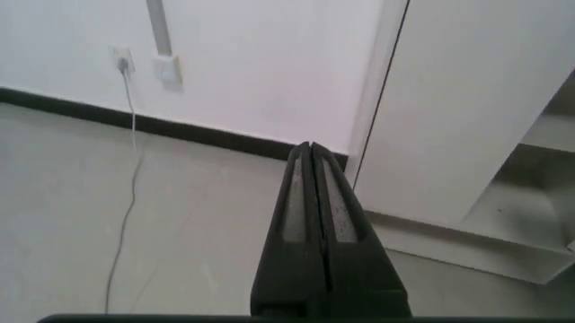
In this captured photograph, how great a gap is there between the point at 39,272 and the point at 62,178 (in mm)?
248

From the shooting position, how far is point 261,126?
74.7 centimetres

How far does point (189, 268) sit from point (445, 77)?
0.557m

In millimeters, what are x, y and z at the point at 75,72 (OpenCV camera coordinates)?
(-567, -253, 776)

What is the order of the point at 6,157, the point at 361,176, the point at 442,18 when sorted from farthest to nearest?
the point at 6,157 > the point at 361,176 > the point at 442,18

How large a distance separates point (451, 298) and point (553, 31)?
488 millimetres

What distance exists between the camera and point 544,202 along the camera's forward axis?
22.55 inches

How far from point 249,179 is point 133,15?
1.499 feet

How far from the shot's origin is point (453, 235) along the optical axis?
63.4cm

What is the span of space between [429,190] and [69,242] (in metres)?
0.730

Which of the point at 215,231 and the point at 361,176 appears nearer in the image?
the point at 361,176

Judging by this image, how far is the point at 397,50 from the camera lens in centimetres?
35.2

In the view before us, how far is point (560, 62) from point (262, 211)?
1.834 ft

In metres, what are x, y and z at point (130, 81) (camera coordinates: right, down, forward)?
(-0.401, -0.220, 0.751)

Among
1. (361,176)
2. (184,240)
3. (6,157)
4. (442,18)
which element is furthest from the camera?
(6,157)

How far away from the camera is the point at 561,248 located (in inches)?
19.79

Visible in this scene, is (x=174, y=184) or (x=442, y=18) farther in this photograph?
(x=174, y=184)

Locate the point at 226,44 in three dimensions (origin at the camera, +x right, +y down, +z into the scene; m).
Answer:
(-0.127, -0.266, 0.633)

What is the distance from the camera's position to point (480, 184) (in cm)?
45.7

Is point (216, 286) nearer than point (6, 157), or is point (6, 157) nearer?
point (216, 286)

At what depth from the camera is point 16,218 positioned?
65.4cm

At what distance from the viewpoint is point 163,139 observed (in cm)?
82.1

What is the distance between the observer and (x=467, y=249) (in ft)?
2.049
